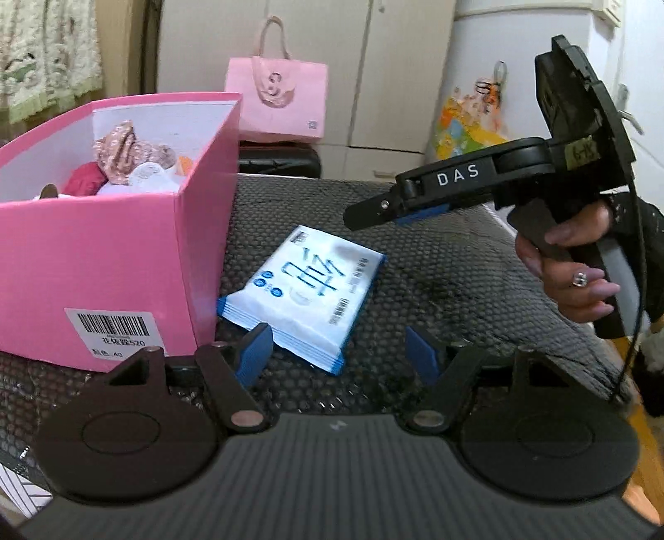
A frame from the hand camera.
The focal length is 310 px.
depth from camera for the spot at pixel (489, 264) -> 293 millimetres
I want to know how far the spot at pixel (338, 131) is from the spot at pixel (489, 264). -> 915 millimetres
Tell me the distance between the camera and the spot at pixel (504, 472). -> 38 millimetres
Looking at this photo, what's the depth of the spot at pixel (374, 59)? -> 932 millimetres
Can you tell how far the spot at pixel (338, 131) is from the camera? -> 1067 millimetres
What distance separates the spot at pixel (264, 217) from the spot at pixel (525, 148)? -> 243 millimetres
Next: the spot at pixel (264, 217) or the spot at pixel (525, 148), which is closer to the camera? -> the spot at pixel (525, 148)
